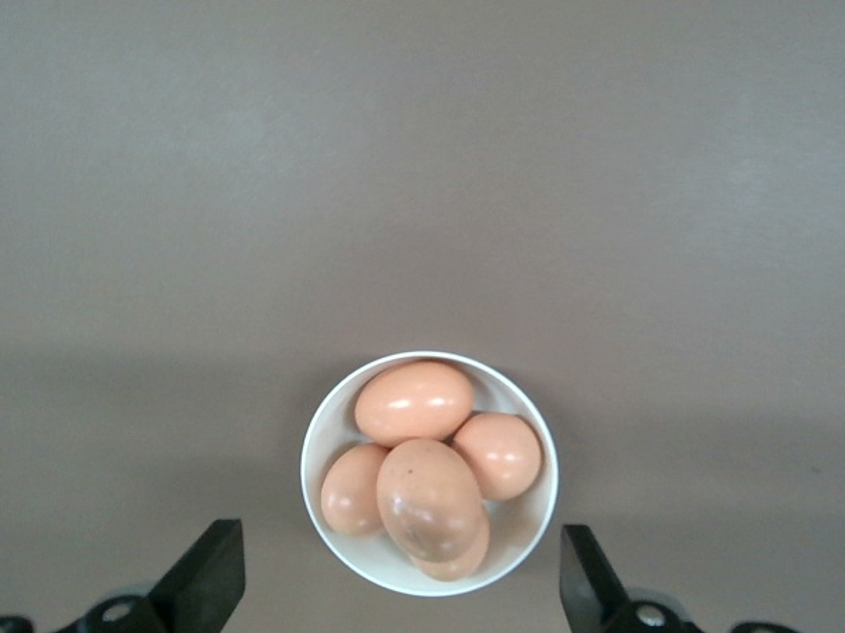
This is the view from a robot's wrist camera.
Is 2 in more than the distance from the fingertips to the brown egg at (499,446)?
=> no
